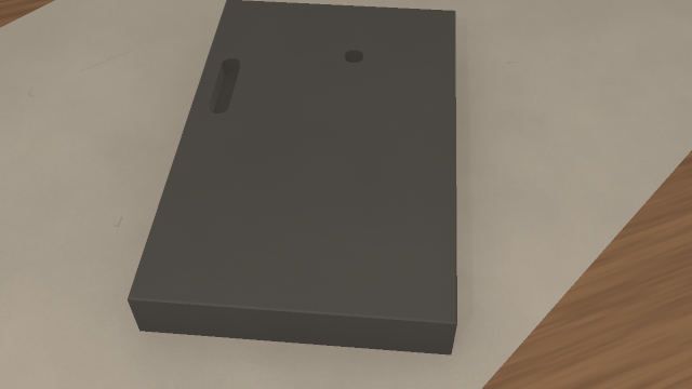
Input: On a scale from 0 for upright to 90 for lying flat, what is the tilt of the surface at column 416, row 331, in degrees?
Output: About 0 degrees.
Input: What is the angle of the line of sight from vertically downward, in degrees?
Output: About 41 degrees.
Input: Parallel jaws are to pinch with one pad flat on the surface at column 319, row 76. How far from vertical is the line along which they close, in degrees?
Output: About 0 degrees.
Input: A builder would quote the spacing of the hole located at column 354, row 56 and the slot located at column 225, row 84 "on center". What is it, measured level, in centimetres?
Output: About 5 cm.
